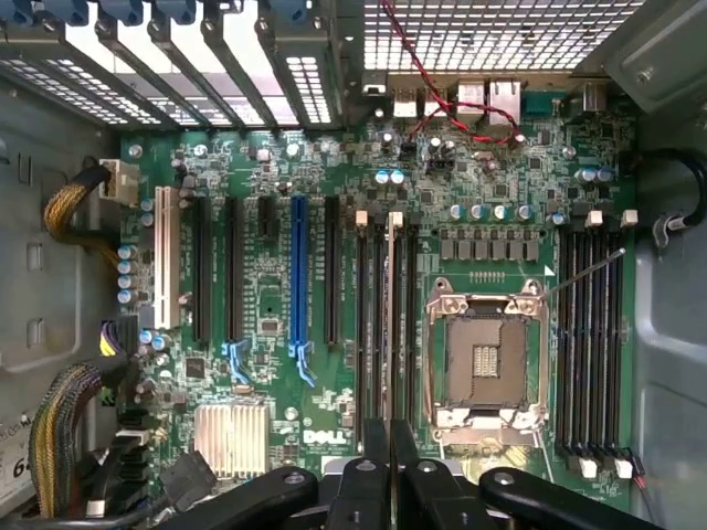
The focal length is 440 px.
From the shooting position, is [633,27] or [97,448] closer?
[633,27]

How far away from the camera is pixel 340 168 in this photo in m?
0.273

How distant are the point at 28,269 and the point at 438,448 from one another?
0.813ft

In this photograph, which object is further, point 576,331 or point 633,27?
point 576,331

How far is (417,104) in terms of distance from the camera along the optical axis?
26.1 cm

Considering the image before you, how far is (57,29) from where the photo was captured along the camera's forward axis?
16.4 cm

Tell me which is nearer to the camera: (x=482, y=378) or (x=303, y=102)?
(x=303, y=102)

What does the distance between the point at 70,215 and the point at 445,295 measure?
0.208 metres

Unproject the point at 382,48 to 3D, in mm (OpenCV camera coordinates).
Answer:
(15, -108, 209)

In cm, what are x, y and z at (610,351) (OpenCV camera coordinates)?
(15.8, 5.0, 26.4)

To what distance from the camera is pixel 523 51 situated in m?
0.210

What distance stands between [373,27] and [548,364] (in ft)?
0.708

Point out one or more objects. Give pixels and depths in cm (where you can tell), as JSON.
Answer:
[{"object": "ram", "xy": [389, 298]}, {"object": "CPU socket", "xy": [486, 353], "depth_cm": 26.9}]

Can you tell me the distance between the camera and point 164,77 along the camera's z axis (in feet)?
0.656

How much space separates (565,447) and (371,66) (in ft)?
0.819

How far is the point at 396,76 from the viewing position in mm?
237

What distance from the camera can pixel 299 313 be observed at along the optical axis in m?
0.267

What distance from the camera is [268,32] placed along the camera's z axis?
0.532 feet
